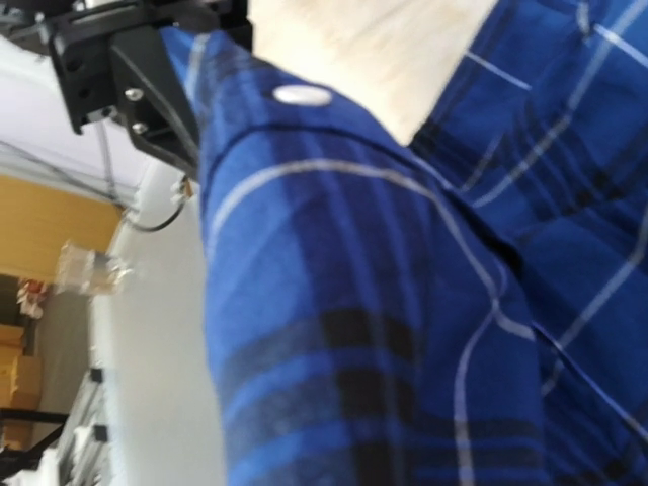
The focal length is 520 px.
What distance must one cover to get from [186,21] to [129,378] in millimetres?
566

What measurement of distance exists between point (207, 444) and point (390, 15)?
400 mm

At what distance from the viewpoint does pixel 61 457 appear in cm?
86.2

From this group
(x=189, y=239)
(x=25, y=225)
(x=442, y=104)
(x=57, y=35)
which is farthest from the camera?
(x=25, y=225)

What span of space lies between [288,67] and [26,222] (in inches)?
46.35

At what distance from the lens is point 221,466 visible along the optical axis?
1.389ft

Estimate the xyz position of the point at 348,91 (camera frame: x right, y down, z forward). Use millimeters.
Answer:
(23, -118, 393)

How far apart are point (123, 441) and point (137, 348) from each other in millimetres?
128

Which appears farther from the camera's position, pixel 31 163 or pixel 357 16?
pixel 31 163

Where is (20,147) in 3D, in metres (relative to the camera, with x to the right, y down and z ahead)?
(-0.458, -0.148, 0.720)

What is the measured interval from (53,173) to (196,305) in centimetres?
39.7

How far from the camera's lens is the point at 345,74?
1.320ft

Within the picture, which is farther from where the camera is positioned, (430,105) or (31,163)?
(31,163)

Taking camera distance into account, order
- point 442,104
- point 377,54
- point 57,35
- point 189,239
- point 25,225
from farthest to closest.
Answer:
point 25,225
point 189,239
point 377,54
point 442,104
point 57,35

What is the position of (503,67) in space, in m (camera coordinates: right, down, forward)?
(0.100, -0.095, 0.262)

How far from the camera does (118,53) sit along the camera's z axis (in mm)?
218

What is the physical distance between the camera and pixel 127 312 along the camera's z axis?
73.8cm

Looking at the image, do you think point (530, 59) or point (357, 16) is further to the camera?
point (357, 16)

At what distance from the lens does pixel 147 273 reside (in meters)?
0.70

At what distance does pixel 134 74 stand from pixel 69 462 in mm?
834

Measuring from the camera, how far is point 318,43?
45.1 cm

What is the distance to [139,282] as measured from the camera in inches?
28.41

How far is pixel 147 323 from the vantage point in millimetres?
655
